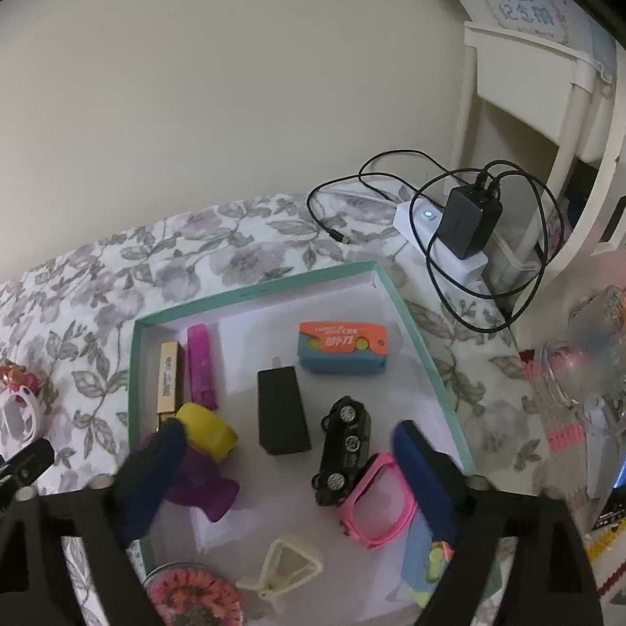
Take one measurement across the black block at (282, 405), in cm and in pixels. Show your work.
Physical span ~ 2.8 cm
Opposite edges: (257, 411), (302, 402)
Apparent span = sqrt((302 - 257)**2 + (411 - 402)**2) = 46 px
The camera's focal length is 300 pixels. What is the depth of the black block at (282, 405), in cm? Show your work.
Depth = focal length * physical span / apparent span = 300 * 2.8 / 46 = 18.3 cm
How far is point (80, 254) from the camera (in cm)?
37.0
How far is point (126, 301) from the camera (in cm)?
29.8
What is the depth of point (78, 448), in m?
0.216
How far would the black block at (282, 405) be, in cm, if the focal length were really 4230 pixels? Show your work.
Depth = focal length * physical span / apparent span = 4230 * 2.8 / 46 = 257.5 cm
